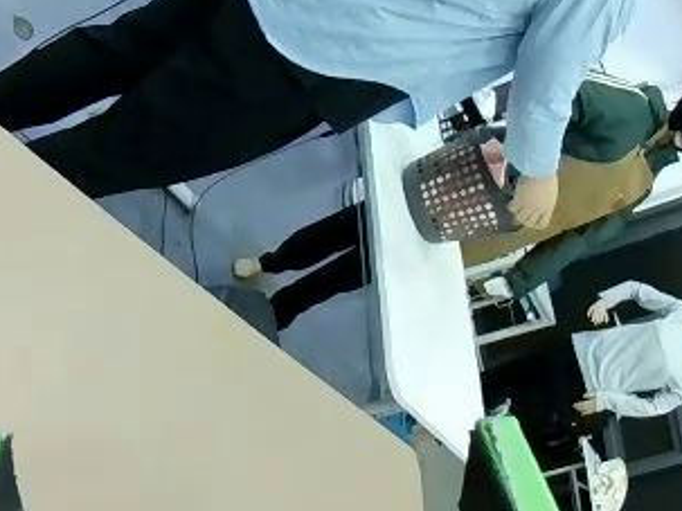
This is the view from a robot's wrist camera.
depth diff point (264, 131) - point (356, 449) - 18 centimetres.
depth diff point (599, 347) - point (124, 431) - 261 centimetres.
depth diff point (322, 343) - point (460, 453) - 154 centimetres.
depth reading for point (318, 401) - 103 centimetres.
point (264, 131) ↔ point (322, 343) distance - 195 centimetres.
